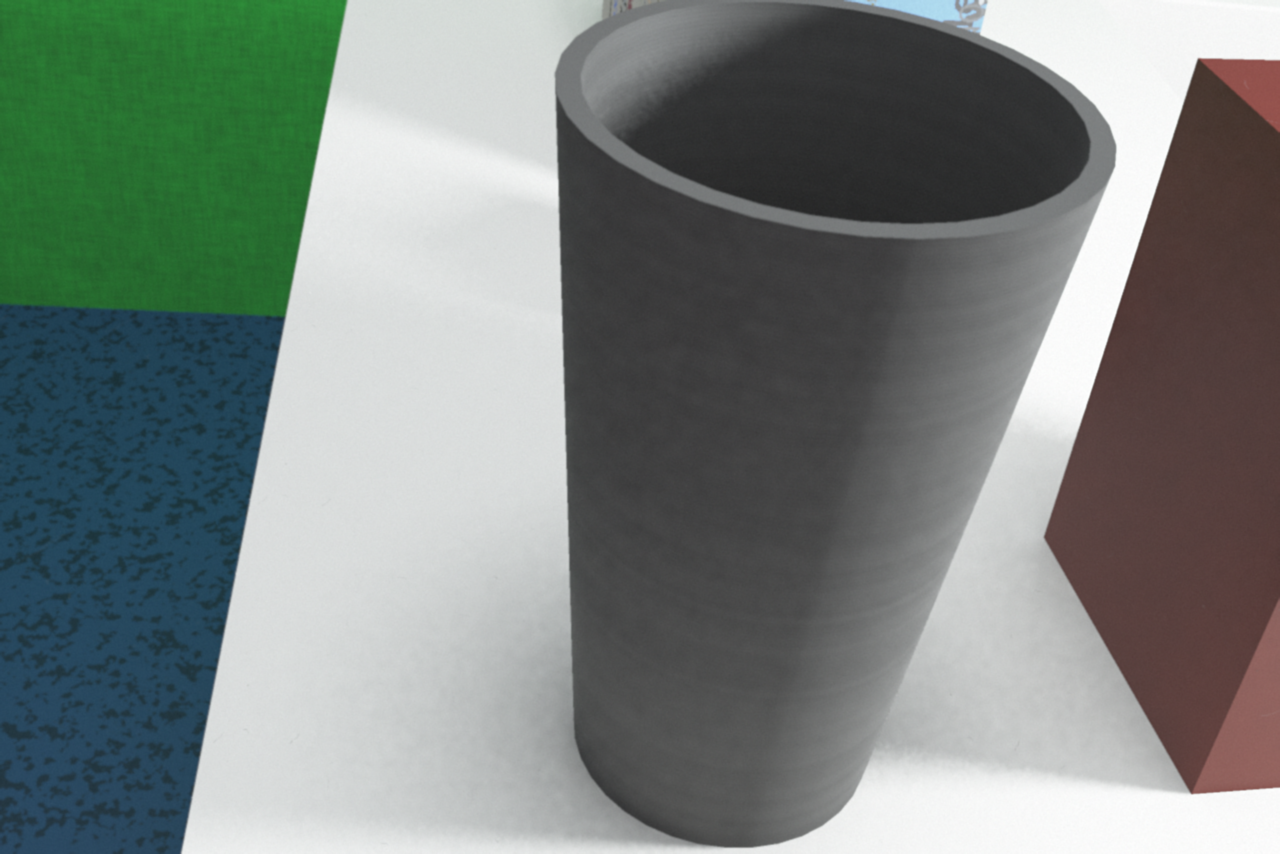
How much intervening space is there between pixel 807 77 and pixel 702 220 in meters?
0.060

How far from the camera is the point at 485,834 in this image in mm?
225

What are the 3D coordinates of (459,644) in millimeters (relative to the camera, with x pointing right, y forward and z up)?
(-29, 255, -35)

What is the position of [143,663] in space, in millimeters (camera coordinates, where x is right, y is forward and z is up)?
(-251, 799, -119)

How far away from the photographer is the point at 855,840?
23.1 cm

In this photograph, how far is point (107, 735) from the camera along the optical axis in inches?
29.87

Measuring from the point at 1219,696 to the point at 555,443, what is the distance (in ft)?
0.418

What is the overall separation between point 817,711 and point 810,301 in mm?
68

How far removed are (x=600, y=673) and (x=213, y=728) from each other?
6.2cm

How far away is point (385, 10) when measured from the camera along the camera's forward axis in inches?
18.29

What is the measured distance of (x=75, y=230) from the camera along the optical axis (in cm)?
101.9

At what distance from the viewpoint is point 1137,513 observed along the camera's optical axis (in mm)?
258

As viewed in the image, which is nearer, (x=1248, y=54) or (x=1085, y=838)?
(x=1085, y=838)

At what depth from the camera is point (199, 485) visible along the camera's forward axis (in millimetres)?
916

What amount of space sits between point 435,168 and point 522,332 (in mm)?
75

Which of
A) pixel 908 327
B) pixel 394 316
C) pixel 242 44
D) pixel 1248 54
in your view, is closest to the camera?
pixel 908 327

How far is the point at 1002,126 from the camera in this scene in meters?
0.202

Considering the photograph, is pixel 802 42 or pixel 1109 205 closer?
pixel 802 42

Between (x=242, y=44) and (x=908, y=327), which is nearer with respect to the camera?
(x=908, y=327)

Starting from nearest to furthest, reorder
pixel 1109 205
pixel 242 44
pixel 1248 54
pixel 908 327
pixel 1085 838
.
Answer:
pixel 908 327 < pixel 1085 838 < pixel 1109 205 < pixel 1248 54 < pixel 242 44

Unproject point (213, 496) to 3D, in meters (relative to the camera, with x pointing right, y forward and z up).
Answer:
(-0.245, 0.909, -0.040)

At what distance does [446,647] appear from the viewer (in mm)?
254

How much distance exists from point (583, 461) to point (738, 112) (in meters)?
0.053
